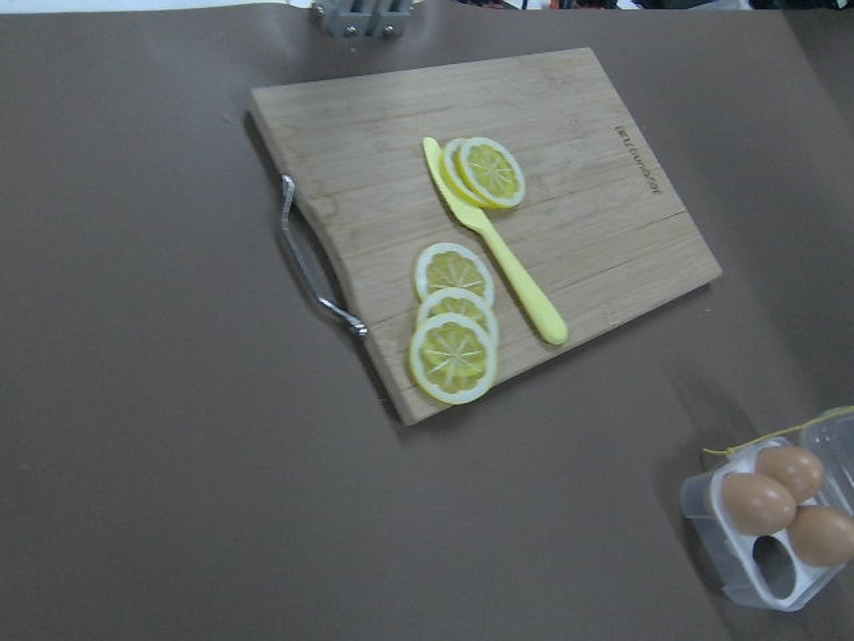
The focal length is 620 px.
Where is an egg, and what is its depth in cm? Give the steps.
Position in the image: (795, 468)
Endpoints: (780, 483), (805, 450)
Size in pixels = √((805 − 780)² + (483 − 450)²) = 41 px
Real size ≈ 3.0 cm
Distance = focal length × real size ÷ size in pixels = 620 × 3.0 ÷ 41 = 45.4 cm
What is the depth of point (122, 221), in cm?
35.6
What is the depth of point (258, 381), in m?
0.36
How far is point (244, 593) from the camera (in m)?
0.32
